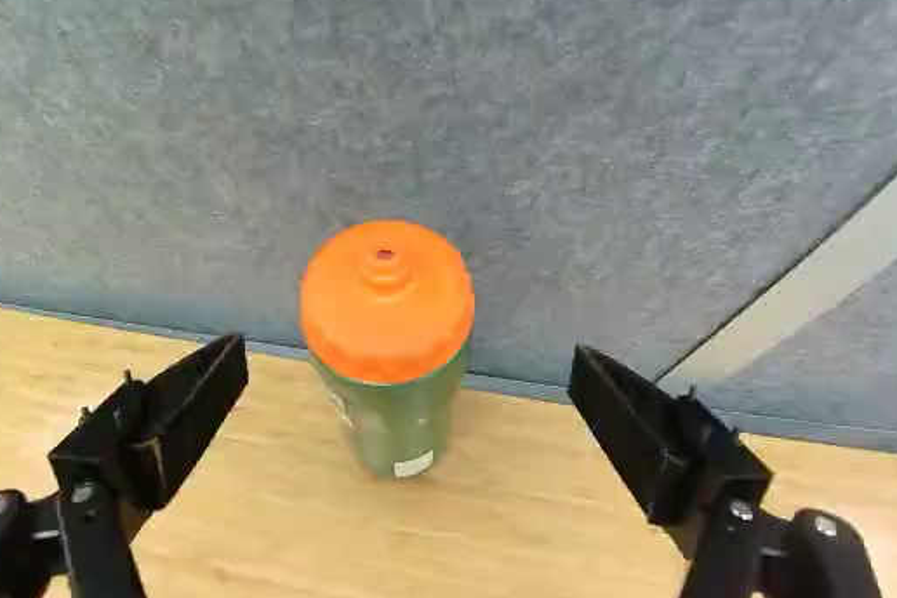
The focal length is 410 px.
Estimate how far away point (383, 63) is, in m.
0.171
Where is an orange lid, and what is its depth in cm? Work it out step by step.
Location: (385, 303)
Endpoints: (301, 302), (473, 302)
Span in the image = 473 − 301 = 172 px
Actual span ≈ 6.8 cm
Depth = focal length × actual span / span in the image = 410 × 6.8 / 172 = 16.2 cm
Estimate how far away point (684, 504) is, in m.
0.111
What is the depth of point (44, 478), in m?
0.303
